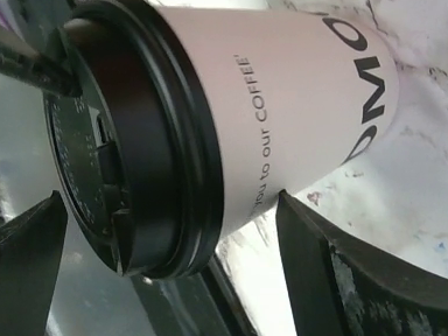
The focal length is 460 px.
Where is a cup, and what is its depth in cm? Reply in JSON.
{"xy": [207, 111], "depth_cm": 11.5}
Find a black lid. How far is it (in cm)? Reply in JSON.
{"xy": [134, 145], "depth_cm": 11.0}
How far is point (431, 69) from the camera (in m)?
0.171
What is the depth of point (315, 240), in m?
0.106
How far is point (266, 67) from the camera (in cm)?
13.2
